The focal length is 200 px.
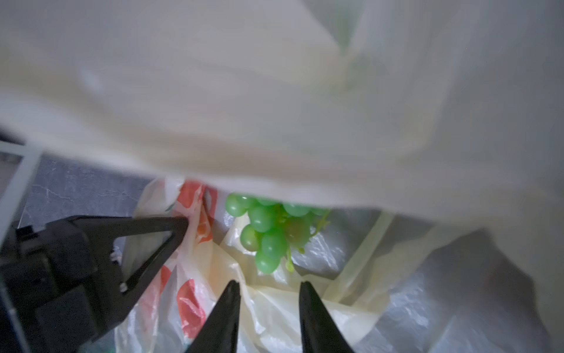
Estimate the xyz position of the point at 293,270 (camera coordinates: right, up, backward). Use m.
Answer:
(0.018, -0.070, -0.157)

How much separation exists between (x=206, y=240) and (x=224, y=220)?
2.2 centimetres

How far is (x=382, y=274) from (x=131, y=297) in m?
0.171

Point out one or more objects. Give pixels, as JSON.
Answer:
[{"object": "green grapes", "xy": [269, 235]}]

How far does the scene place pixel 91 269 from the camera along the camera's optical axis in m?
0.103

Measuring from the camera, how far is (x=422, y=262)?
133mm

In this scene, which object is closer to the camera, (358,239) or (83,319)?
(83,319)

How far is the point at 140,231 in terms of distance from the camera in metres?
0.140

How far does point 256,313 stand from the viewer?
0.504 ft

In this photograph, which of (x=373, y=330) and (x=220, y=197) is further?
(x=220, y=197)

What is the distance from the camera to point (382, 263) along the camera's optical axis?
141mm

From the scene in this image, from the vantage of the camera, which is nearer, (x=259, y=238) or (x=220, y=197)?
(x=259, y=238)

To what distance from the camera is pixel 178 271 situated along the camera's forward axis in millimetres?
163

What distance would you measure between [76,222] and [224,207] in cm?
9.7

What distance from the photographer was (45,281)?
0.292ft

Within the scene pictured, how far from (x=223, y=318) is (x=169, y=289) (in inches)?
5.19

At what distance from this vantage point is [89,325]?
0.321 feet

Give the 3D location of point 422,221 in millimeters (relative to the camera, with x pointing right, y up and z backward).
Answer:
(105, -29, -135)
